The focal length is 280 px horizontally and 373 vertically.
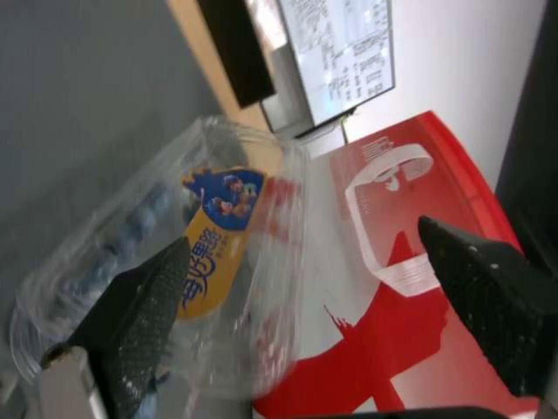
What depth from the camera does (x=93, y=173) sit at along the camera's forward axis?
0.18m

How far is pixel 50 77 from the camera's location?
16.9cm

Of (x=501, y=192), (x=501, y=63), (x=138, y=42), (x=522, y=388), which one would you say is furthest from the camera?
(x=501, y=192)

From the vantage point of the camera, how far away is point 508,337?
0.250 feet

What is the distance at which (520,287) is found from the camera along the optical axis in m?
0.07

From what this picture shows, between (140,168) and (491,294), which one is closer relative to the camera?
(491,294)

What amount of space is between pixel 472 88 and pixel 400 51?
96.6 centimetres

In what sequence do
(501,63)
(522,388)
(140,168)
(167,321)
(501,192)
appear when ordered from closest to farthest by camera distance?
(522,388), (167,321), (140,168), (501,63), (501,192)

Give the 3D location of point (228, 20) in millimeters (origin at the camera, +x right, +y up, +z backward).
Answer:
(-82, 240, -470)

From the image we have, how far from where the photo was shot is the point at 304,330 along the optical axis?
1.009 ft

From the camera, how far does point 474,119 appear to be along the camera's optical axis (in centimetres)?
323.8

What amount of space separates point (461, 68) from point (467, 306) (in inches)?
135.64

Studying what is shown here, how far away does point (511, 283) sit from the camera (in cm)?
7.6

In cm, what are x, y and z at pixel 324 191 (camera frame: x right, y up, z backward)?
(6.3, 2.2, -38.4)

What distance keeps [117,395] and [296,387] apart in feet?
0.81

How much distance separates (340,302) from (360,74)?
109.41 inches

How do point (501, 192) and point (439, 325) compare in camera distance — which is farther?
point (501, 192)

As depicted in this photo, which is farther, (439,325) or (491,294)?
(439,325)

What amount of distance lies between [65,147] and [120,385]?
0.14 m

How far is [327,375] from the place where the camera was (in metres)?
0.28

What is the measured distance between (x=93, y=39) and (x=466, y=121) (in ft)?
12.66

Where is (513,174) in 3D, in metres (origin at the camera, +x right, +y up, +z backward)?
(2.780, 0.345, -3.322)

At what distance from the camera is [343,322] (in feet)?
0.96
